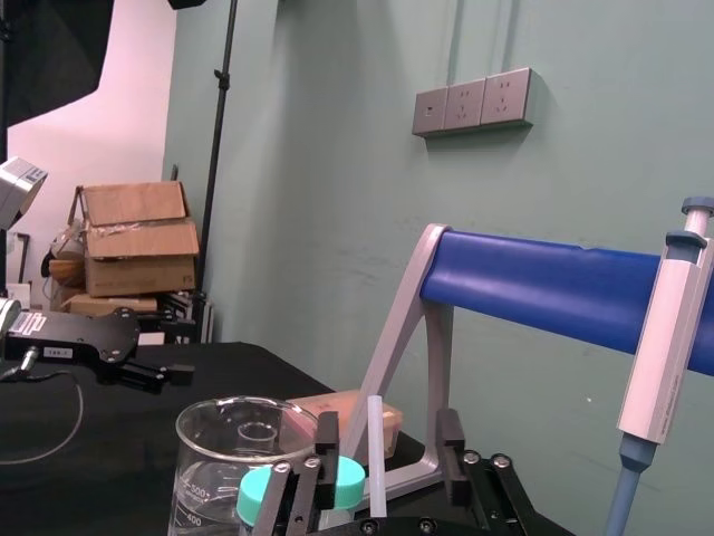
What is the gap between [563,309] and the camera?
1.023 feet

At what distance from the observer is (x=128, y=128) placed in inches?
97.46

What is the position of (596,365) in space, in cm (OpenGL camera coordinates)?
(35.9, -13.9, -66.8)

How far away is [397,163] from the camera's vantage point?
1.03 m

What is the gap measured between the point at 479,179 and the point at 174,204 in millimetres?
1396

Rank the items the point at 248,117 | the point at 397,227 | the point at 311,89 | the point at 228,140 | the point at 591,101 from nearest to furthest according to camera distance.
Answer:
the point at 591,101
the point at 397,227
the point at 311,89
the point at 248,117
the point at 228,140

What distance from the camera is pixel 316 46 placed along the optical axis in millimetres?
1340

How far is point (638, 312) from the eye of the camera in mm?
279

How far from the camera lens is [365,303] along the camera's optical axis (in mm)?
1094

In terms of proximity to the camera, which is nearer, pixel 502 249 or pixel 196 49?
pixel 502 249

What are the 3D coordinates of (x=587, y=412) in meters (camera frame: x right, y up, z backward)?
(0.349, -0.213, -0.675)

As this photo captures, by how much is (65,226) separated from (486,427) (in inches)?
97.06

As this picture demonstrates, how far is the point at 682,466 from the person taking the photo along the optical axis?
22.72 inches

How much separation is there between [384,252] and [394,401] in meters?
0.34

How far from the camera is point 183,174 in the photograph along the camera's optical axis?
2.30 m

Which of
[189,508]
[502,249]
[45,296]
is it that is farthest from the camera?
[45,296]

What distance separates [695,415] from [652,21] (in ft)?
1.83

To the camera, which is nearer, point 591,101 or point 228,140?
point 591,101

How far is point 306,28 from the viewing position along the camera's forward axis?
1388 millimetres

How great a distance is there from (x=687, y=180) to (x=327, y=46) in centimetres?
104.1

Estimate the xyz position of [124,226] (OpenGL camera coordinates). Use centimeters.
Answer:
(-93.2, 19.3, -171.5)

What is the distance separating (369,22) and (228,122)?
2.959ft

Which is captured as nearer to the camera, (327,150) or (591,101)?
(591,101)
